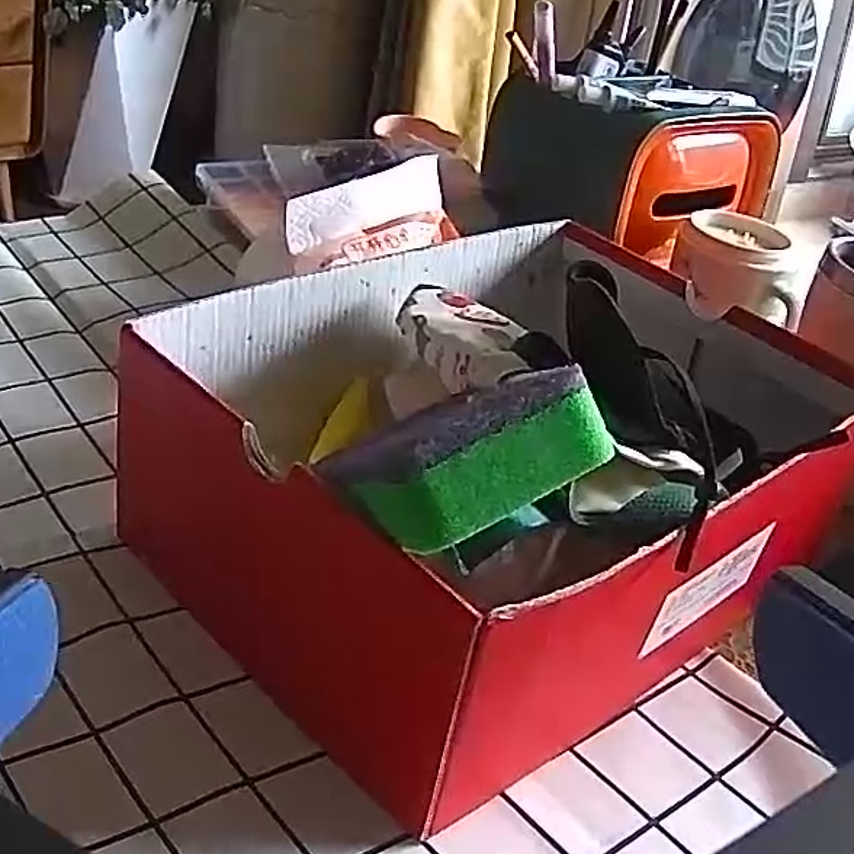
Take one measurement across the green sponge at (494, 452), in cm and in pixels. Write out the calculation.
Physical size ≈ 7.3 cm
Edges: (363, 514), (597, 405)
Size in the image = sqrt((597 - 363)^2 + (514 - 405)^2) = 258 px
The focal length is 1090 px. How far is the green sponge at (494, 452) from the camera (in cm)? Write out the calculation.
Depth = focal length * physical size / size in the image = 1090 * 7.3 / 258 = 30.8 cm
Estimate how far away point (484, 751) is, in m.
0.325
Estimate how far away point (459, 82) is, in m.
1.803
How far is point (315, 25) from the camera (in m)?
1.855
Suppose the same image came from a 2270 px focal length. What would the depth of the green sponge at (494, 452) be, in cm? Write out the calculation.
Depth = focal length * physical size / size in the image = 2270 * 7.3 / 258 = 64.2 cm
